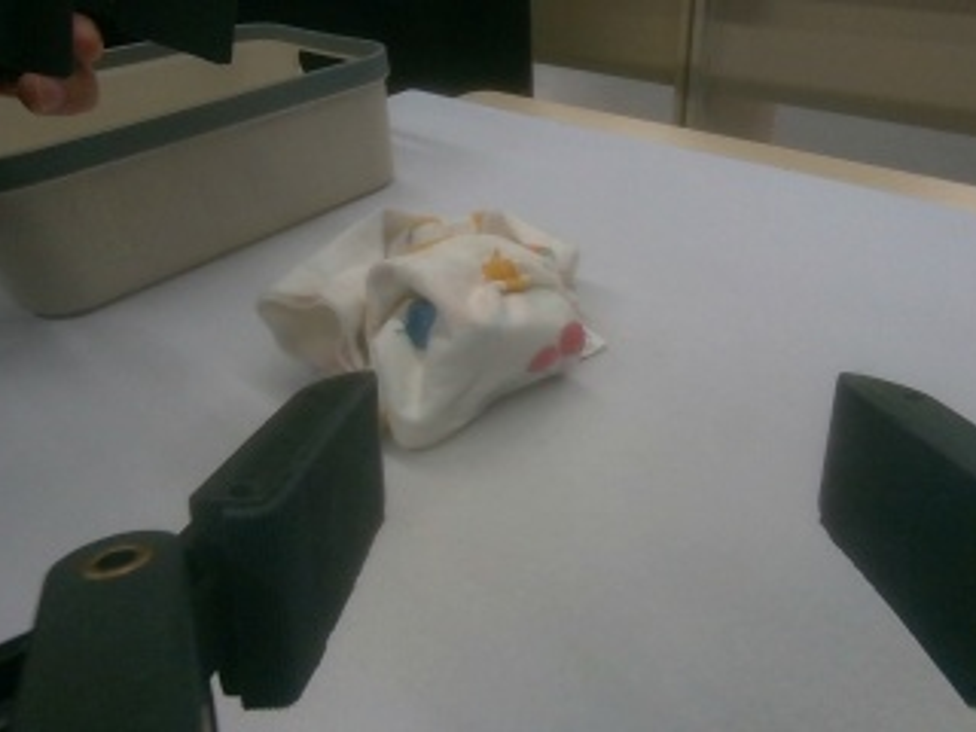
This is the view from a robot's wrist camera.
To grasp the cloth, the gripper must open about 117 mm.
